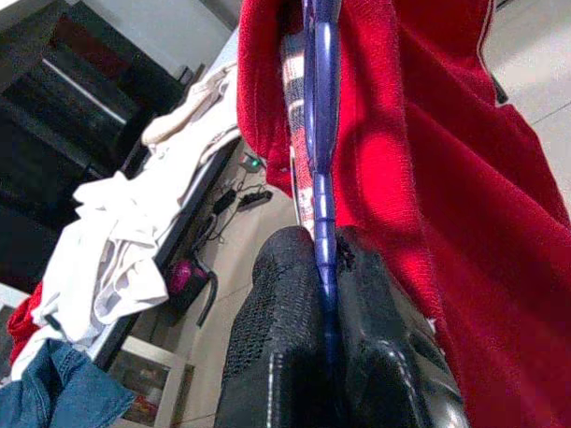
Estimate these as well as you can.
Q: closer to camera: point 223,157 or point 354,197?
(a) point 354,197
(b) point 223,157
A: a
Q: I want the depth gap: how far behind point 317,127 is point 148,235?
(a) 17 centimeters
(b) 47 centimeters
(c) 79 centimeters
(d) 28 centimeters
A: b
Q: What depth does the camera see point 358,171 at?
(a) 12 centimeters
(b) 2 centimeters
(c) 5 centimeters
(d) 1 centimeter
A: a
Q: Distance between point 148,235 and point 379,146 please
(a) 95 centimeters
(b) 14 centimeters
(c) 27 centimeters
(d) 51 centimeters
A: d
